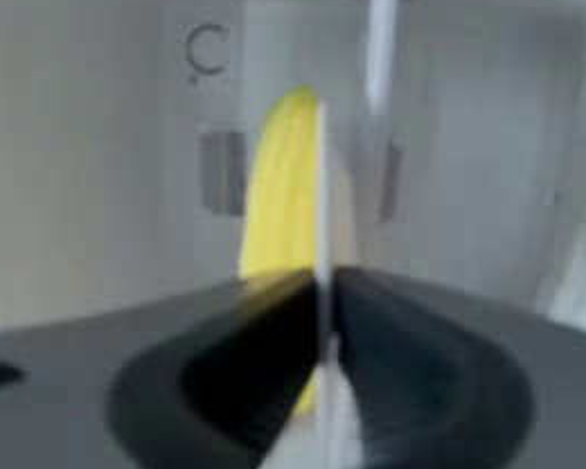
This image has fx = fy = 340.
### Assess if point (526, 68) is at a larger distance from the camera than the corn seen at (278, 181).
Yes.

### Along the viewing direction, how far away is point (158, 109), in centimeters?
About 29.4 centimeters.

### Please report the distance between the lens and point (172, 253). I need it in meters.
It's 0.370 meters away.

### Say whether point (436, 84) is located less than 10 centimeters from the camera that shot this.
No.

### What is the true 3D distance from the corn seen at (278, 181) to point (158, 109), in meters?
Estimated: 0.205 meters.

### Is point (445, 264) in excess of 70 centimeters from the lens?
No.

